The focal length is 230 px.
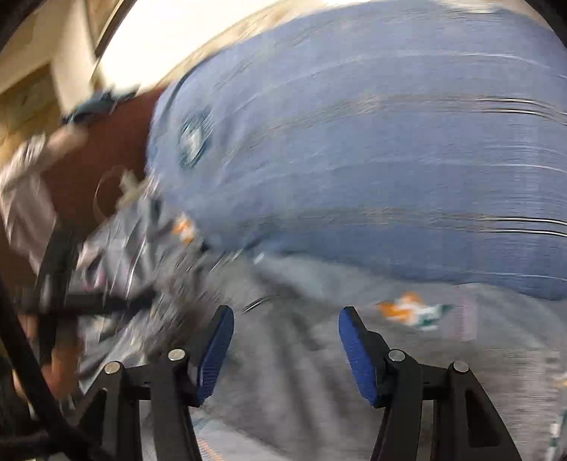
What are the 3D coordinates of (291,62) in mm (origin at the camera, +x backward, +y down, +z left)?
(-309, -280, -13)

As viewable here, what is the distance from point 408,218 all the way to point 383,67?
0.217 metres

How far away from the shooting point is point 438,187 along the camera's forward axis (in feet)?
0.814

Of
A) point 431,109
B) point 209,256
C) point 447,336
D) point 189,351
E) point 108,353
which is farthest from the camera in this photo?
point 209,256

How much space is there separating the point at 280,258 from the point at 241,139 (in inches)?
9.15

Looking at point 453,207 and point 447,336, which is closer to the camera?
point 447,336

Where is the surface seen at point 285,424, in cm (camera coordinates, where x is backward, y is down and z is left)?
(-15.8, 17.8, -0.2)

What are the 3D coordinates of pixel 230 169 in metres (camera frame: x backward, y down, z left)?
(-0.433, -0.119, 0.103)

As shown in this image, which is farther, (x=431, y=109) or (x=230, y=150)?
(x=230, y=150)

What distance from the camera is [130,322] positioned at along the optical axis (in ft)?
1.196

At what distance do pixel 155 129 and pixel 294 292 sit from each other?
1.879 feet

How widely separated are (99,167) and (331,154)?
69.0 cm

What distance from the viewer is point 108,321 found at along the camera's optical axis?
1.150 feet

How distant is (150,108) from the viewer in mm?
651

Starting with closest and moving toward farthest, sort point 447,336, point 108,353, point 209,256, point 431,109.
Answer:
point 447,336 < point 431,109 < point 108,353 < point 209,256

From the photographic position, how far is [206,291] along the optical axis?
1.266 feet

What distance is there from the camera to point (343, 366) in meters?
0.198

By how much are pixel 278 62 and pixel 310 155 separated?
182 millimetres

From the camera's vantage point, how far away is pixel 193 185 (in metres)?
0.506

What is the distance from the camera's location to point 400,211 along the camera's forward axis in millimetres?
289

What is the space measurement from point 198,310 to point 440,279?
1.288 feet

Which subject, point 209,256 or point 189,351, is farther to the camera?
point 209,256

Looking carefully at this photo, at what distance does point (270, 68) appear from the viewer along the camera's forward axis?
0.331 m
